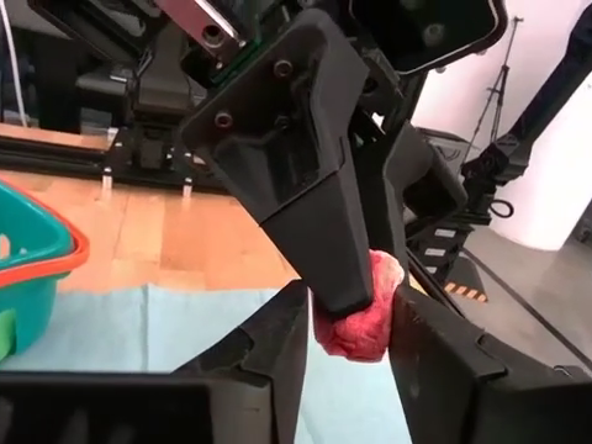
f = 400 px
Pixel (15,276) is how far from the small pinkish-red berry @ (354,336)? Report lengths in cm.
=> I'd say 21.7 centimeters.
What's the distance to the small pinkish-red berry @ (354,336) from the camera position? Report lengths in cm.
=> I'd say 10.6 centimeters.
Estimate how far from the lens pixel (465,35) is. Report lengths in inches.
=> Close to 5.9 inches.
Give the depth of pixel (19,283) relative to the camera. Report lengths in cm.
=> About 24.1 centimeters.
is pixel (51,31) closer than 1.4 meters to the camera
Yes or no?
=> yes
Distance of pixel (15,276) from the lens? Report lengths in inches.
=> 9.2 inches, roughly.
